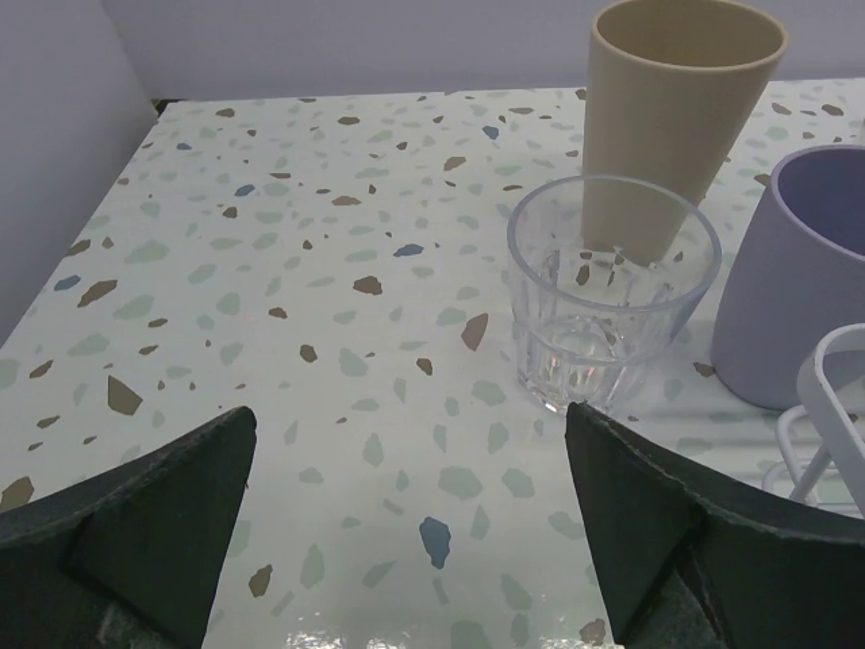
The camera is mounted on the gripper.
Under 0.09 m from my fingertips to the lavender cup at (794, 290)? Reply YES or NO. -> NO
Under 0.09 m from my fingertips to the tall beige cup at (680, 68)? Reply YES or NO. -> NO
